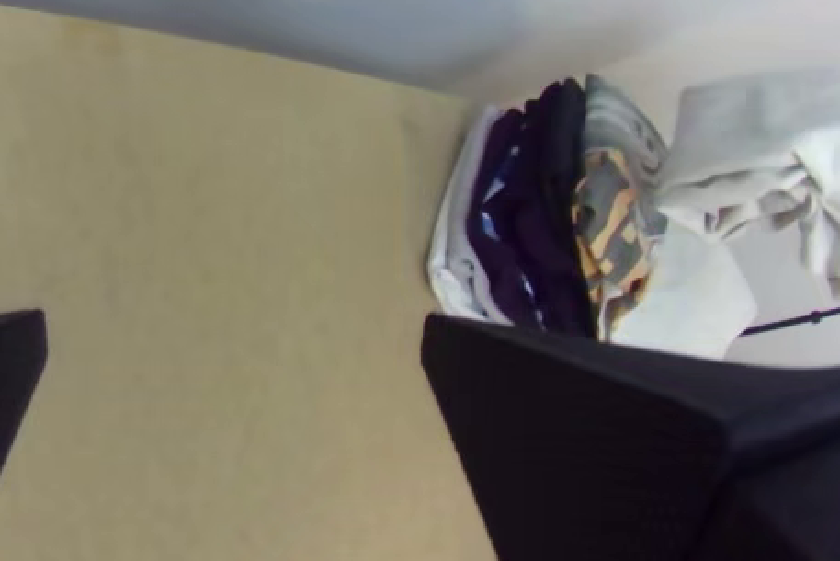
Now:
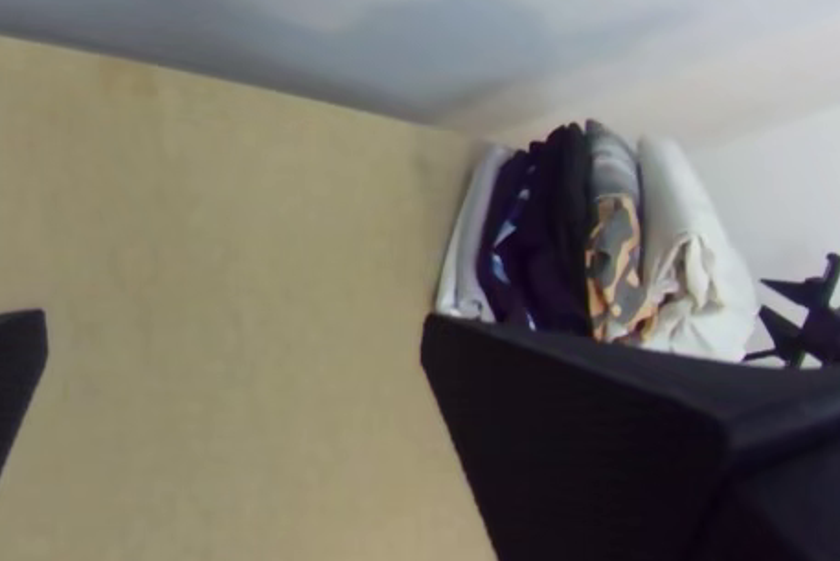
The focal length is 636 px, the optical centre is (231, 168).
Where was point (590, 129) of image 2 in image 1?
[589, 84]
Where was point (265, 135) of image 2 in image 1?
[240, 95]
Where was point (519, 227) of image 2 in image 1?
[507, 183]
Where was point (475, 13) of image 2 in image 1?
out of view
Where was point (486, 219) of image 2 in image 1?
[476, 178]
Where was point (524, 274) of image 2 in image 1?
[513, 231]
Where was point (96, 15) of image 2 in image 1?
out of view
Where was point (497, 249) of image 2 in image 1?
[485, 206]
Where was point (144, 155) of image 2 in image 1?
[113, 114]
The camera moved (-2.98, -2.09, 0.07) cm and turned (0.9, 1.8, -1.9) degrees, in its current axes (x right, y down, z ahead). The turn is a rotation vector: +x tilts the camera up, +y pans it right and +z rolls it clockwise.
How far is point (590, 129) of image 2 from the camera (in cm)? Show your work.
Same point in image 1: (589, 84)
Lens distortion: too large to triangulate
Estimated depth ≈ 54.6 cm
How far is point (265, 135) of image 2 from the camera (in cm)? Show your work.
Same point in image 1: (240, 95)
Lens distortion: small
With the camera's turn undone = (240, 95) rotated by (-0.9, -1.8, 1.9) degrees = (222, 105)
Disparity in x = 222 - 265 = -43 px
Pixels from centre = 222 - 231 = -9 px
Depth = (focal length · move right - pixels from centre · move ahead) / disparity = (636 · (-2.98) - (-9) · 0.07) / (-43) = (-1895.28 - (-0.63)) / (-43) = -1894.65 / (-43) = 44.1 cm
